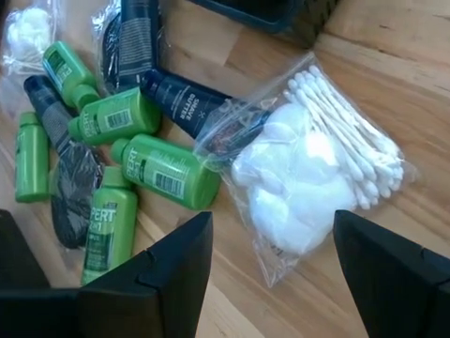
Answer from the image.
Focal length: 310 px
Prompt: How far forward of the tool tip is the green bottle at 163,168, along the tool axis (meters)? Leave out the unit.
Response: 0.099

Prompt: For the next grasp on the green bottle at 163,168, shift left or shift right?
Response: left

